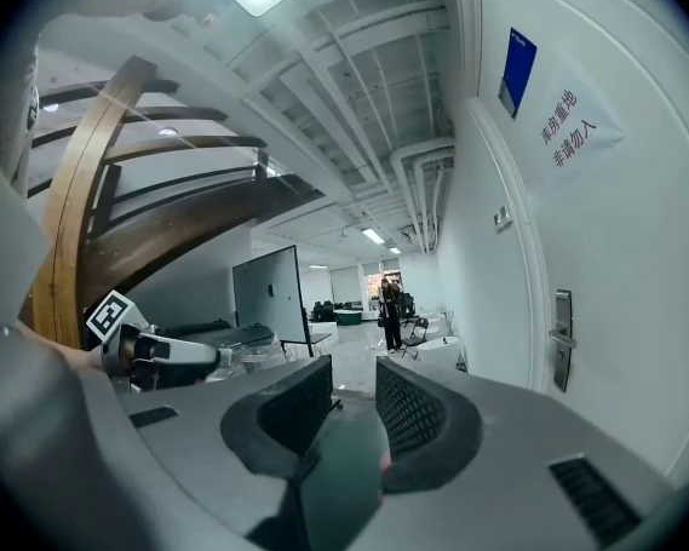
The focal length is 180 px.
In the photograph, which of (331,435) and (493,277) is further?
(331,435)

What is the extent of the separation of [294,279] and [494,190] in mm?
1582

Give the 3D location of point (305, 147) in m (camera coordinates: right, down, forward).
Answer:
(-0.318, -1.020, 1.260)

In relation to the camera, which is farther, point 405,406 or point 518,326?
point 518,326

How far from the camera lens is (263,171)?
2792 millimetres

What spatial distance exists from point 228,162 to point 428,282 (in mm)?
4987

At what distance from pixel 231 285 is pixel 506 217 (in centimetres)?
274.2

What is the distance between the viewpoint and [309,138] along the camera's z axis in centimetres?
137.1

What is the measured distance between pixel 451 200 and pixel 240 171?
3.101m

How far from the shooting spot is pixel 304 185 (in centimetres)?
165.1

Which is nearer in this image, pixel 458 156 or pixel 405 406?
pixel 405 406

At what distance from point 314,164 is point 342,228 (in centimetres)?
205.5

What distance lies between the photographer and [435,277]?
4499 mm

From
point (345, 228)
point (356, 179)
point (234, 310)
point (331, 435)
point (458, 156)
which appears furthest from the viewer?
point (345, 228)

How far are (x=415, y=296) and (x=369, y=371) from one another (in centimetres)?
253.2

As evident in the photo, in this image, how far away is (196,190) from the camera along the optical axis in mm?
1849

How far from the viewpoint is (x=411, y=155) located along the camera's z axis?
1.330 metres

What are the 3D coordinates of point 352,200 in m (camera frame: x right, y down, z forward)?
(0.102, -0.940, 2.180)

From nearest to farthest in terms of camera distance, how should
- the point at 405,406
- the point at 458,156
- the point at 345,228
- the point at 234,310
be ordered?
the point at 405,406 → the point at 458,156 → the point at 234,310 → the point at 345,228

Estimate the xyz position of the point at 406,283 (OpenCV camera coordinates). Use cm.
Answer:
(166.5, 23.7, 477.6)

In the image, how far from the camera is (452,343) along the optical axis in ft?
8.060

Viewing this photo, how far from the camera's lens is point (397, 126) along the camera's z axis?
1306 millimetres

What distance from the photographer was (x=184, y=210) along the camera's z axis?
682mm
